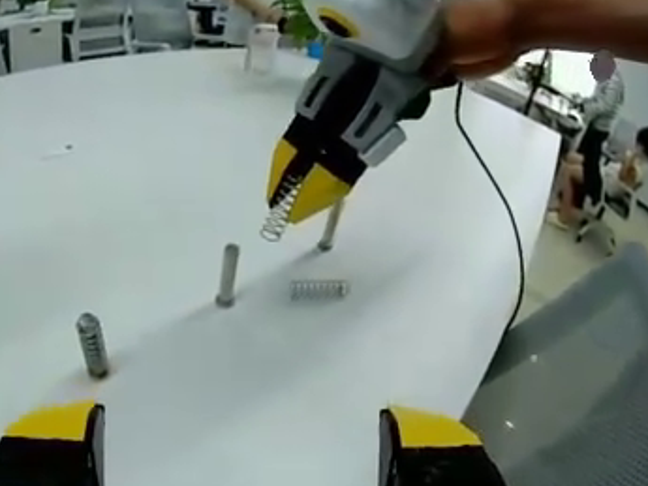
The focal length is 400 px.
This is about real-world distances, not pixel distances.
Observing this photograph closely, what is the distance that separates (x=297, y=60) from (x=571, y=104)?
2459 mm

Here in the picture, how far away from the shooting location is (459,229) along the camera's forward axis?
543mm

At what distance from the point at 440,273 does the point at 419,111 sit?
240 mm

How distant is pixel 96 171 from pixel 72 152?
0.08 metres

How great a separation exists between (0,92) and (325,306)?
0.86 meters

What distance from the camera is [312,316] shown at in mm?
344

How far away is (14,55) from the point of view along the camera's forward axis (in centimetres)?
189.1

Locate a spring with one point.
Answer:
[273,214]

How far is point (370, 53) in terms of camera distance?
0.762ft

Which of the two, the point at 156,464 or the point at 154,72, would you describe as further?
the point at 154,72

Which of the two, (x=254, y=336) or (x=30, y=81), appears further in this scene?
(x=30, y=81)

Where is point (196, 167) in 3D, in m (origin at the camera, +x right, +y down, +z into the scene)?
(-0.171, -0.102, 0.511)

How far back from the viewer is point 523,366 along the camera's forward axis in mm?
361

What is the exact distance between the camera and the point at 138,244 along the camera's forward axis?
14.12 inches

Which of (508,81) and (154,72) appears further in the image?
(508,81)

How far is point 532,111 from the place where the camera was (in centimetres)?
278.1

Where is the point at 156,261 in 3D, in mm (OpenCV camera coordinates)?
(-155, 18, 347)

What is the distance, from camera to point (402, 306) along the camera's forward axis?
15.11 inches
